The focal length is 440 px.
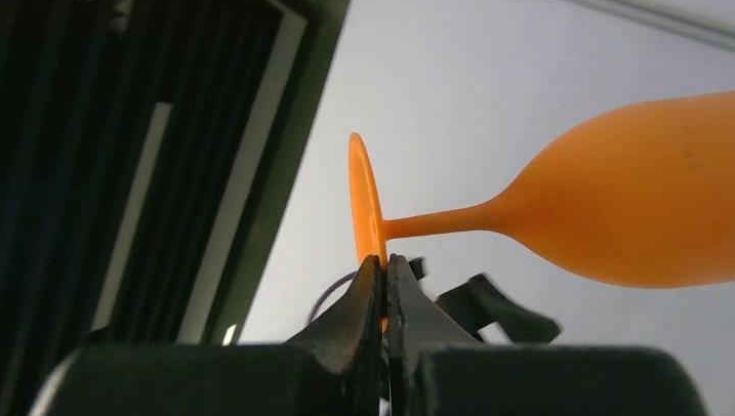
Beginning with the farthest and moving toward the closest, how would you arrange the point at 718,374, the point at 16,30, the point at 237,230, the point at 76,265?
the point at 237,230 > the point at 76,265 > the point at 16,30 > the point at 718,374

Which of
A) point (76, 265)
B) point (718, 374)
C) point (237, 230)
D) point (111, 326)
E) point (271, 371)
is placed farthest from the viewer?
point (237, 230)

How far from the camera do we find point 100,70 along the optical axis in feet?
5.600

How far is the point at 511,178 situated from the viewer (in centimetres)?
80.9

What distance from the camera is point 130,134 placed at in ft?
6.306

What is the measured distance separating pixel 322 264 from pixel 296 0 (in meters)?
1.850

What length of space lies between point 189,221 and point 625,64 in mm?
2288

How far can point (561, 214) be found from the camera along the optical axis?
0.160 metres

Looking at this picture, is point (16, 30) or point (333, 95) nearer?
point (333, 95)

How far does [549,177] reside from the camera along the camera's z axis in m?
0.165

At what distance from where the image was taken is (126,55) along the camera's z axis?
1736 millimetres

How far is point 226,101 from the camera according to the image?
2.339 meters

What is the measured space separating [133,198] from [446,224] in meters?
2.190

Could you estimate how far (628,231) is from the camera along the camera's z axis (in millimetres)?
152

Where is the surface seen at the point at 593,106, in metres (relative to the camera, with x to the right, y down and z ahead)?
(0.394, -0.178, 0.750)

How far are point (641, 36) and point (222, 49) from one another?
6.282 ft

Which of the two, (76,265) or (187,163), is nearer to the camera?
(76,265)

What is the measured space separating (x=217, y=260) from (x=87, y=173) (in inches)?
43.04

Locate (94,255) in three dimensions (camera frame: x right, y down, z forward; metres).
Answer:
(-1.216, 0.213, 2.027)

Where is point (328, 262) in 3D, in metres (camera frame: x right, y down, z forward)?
(-0.082, 0.117, 0.952)

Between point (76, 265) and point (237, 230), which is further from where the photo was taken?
point (237, 230)

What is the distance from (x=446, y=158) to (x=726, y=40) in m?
0.482

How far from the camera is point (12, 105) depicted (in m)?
1.468
